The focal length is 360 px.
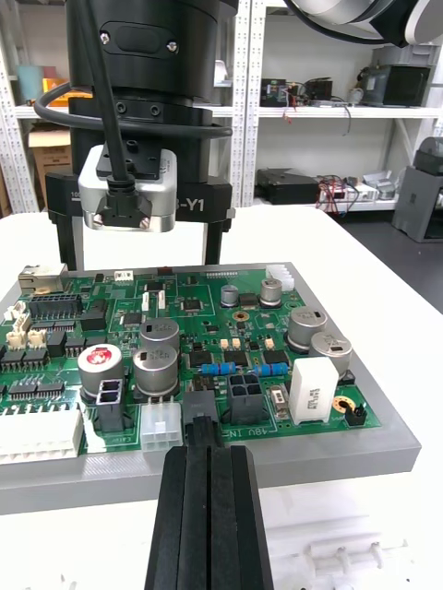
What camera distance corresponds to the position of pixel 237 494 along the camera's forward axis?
8.8 centimetres

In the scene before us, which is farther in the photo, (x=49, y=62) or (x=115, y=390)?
(x=49, y=62)

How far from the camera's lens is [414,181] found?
2.286 metres

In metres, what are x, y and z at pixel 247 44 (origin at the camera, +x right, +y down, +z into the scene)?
(0.167, -1.423, 2.043)

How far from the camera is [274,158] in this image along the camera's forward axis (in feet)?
8.650

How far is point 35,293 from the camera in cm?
22.6

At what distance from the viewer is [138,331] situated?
193 millimetres

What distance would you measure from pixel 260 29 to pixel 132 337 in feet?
7.926

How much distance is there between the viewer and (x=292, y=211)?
0.847 m

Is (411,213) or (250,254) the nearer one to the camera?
(250,254)

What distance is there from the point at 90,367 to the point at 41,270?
0.120 metres

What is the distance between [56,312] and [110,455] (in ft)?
0.349

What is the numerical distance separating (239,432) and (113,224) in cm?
9.7

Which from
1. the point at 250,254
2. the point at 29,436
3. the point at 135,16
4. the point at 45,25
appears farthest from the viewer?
the point at 45,25

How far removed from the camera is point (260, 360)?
171 millimetres

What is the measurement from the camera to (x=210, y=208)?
0.762ft

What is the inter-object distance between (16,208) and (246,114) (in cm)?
152.6

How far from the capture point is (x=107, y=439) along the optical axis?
13.4 cm

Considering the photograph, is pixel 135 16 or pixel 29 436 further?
pixel 135 16

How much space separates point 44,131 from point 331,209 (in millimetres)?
1942

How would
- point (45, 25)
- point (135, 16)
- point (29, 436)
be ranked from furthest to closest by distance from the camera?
point (45, 25)
point (135, 16)
point (29, 436)

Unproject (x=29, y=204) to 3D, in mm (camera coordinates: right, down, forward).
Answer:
(-1166, -555, 2225)

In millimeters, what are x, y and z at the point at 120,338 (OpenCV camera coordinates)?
(-51, 23, 188)
